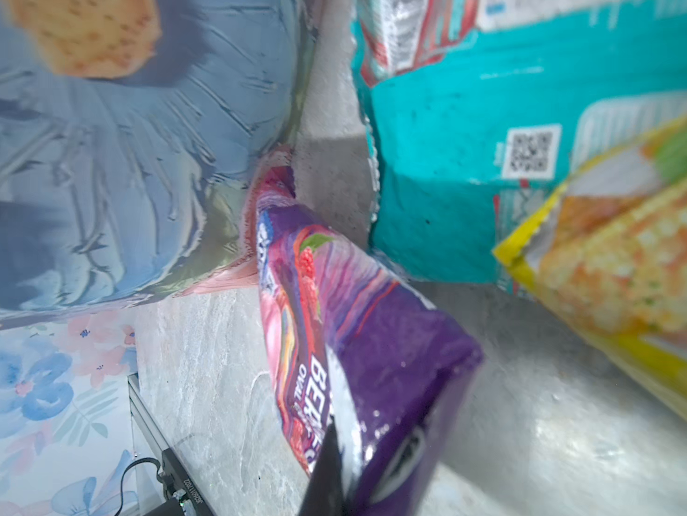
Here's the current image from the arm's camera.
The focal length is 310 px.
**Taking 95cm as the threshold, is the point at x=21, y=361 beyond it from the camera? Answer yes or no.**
No

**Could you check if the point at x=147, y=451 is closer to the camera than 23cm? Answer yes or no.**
No

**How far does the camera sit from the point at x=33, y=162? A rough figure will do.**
9cm

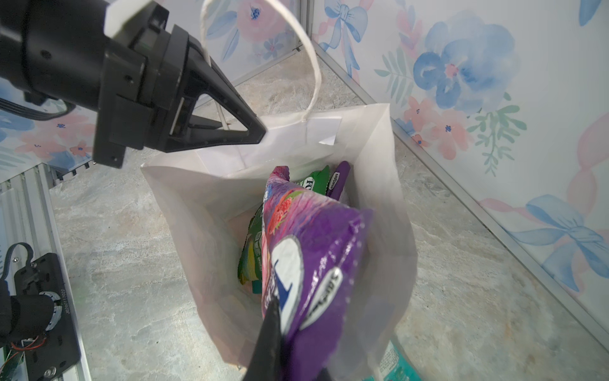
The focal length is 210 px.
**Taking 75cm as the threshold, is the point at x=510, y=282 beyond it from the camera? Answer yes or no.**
No

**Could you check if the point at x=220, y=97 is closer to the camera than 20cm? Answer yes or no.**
Yes

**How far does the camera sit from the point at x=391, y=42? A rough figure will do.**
43cm

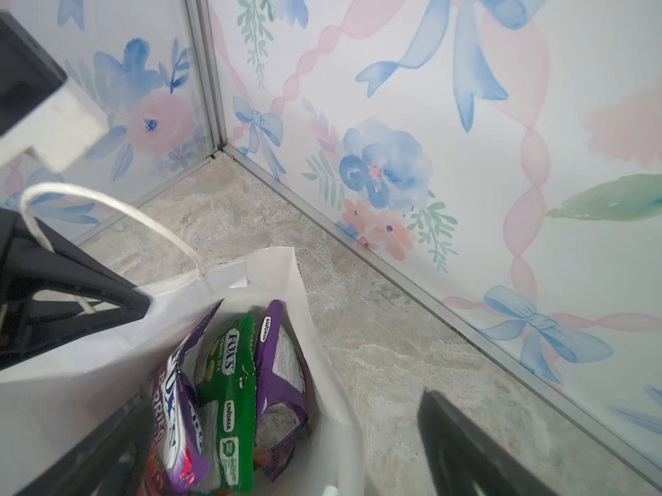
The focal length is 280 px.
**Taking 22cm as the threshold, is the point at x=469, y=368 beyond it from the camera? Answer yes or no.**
Yes

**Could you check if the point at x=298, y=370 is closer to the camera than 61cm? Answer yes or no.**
Yes

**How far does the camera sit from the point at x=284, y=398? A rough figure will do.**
26cm

